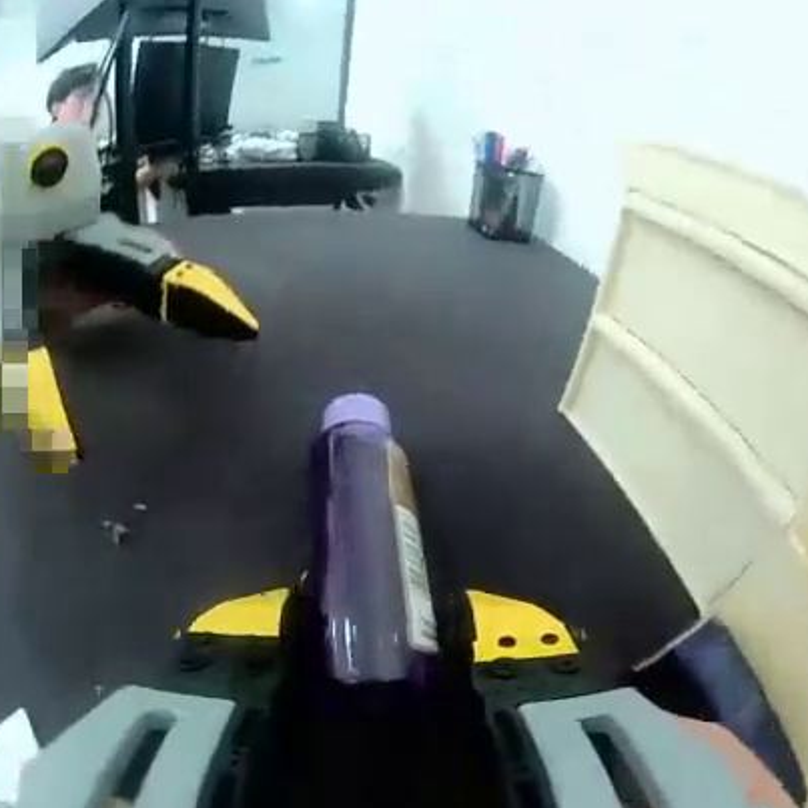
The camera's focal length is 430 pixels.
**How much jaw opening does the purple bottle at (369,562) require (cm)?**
About 2.7 centimeters.

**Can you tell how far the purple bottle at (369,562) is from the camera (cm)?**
About 9.9 centimeters.

